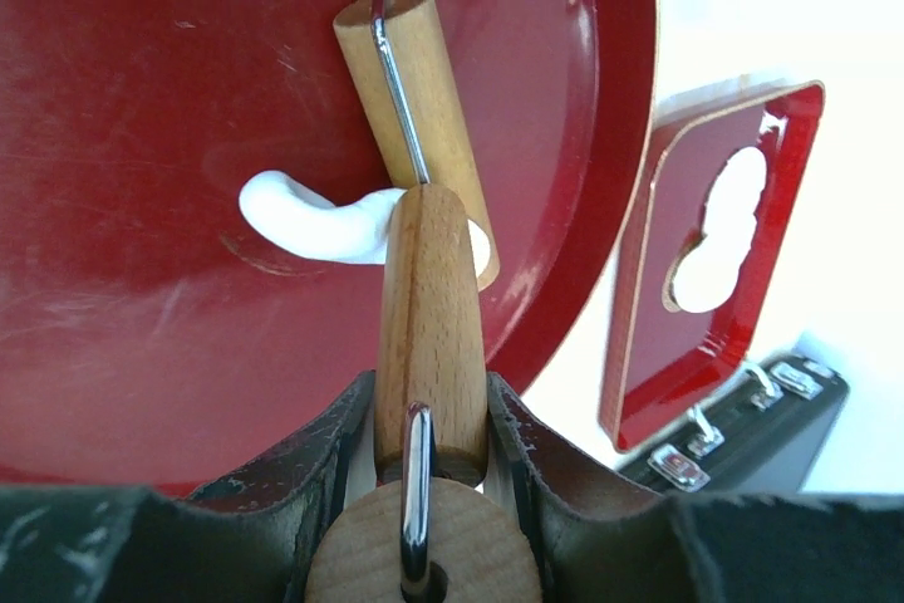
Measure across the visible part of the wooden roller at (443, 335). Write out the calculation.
Real size ≈ 2.5 cm
Endpoints: (381, 335), (481, 335)
Size in pixels = 481 - 381 = 100 px
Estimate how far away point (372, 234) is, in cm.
17.4
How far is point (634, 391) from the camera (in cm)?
41.6
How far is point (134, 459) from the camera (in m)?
0.195
